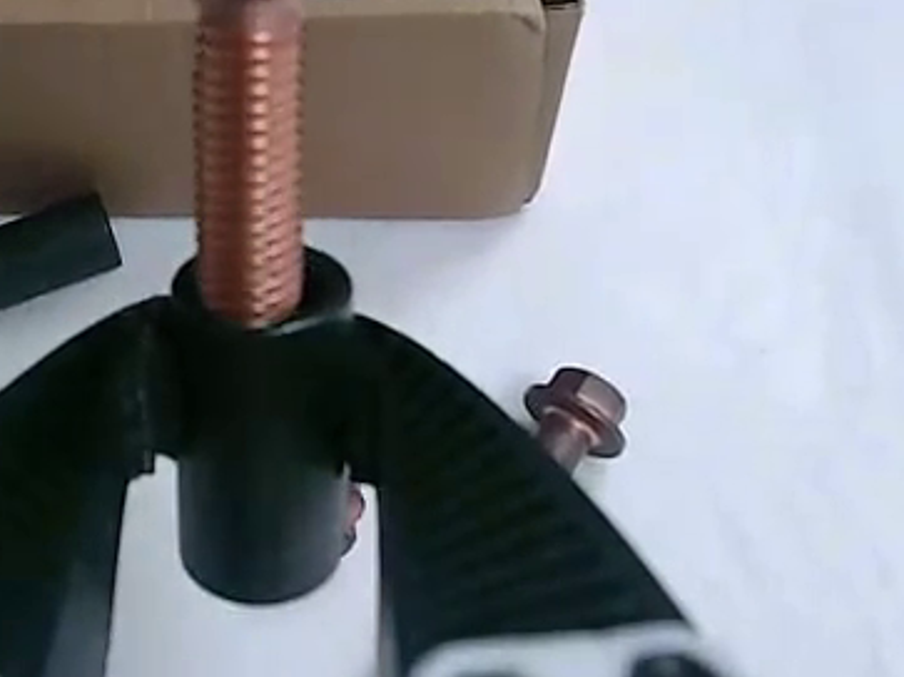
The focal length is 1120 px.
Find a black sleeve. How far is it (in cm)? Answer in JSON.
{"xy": [265, 481], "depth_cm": 12.4}
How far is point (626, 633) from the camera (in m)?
0.084
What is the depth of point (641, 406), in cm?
22.1
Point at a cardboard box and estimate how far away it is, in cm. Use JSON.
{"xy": [394, 113], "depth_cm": 22.7}
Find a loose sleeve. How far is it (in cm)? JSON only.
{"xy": [36, 255], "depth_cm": 24.2}
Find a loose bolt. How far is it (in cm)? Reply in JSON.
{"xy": [579, 406], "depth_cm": 20.5}
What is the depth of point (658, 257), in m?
0.242
